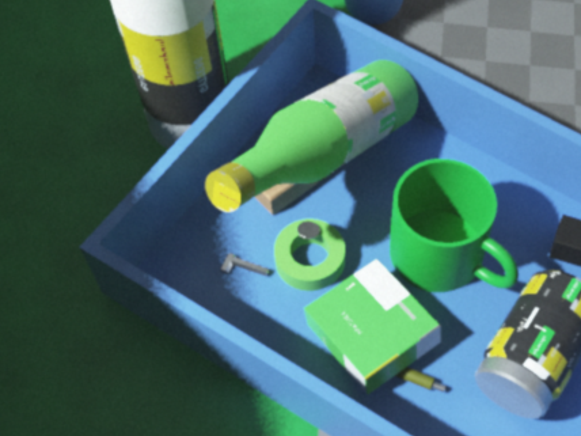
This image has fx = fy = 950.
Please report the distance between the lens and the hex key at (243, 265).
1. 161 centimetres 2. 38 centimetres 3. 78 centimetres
3. 78 centimetres
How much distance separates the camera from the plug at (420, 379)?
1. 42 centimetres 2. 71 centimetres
2. 71 centimetres
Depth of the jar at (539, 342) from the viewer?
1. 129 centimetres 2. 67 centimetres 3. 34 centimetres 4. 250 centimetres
2. 67 centimetres
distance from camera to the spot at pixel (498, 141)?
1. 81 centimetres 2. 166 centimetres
1. 81 centimetres
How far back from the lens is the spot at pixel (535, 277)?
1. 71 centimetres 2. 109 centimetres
1. 71 centimetres
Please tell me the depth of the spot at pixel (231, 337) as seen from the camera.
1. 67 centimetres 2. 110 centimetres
1. 67 centimetres
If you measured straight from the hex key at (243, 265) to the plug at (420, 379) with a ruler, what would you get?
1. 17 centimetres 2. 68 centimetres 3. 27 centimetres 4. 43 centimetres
1. 17 centimetres
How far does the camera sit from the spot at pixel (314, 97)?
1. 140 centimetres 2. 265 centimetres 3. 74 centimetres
3. 74 centimetres
